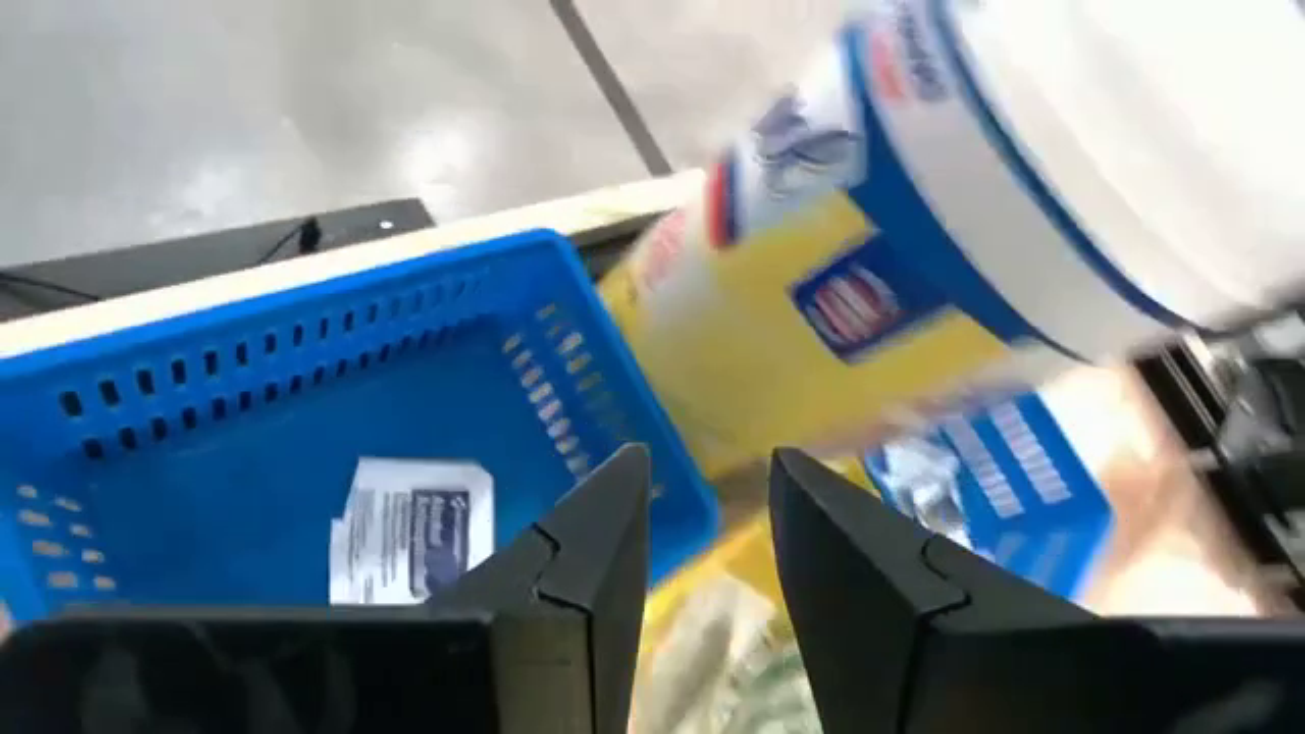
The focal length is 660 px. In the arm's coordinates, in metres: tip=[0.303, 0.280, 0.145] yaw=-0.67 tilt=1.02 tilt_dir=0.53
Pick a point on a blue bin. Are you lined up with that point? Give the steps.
Blue bin: pixel (192, 425)
Where the gripper would land if lowered straight down: (476, 628)
Error right in the image ≈ -0.091 m
Error up in the image ≈ 0.043 m
Image right, in the arm's axes = (cos(yaw), sin(yaw)) = (cos(-0.67), sin(-0.67)) = (0.784, -0.621)
Image up, in the arm's axes = (-sin(yaw), cos(yaw)) = (0.621, 0.784)
Move = error right × image right + error up × image up = -0.091 × (0.784, -0.621) + 0.043 × (0.621, 0.784) = (-0.045, 0.090) m
Target = tip + move = (0.303, 0.280) + (-0.045, 0.090) = (0.258, 0.370) m
Distance to move = √((-0.045)² + 0.090²) = 0.101 m
Lined up (within 0.02 m)? 0.101 ≥ 0.02, so no
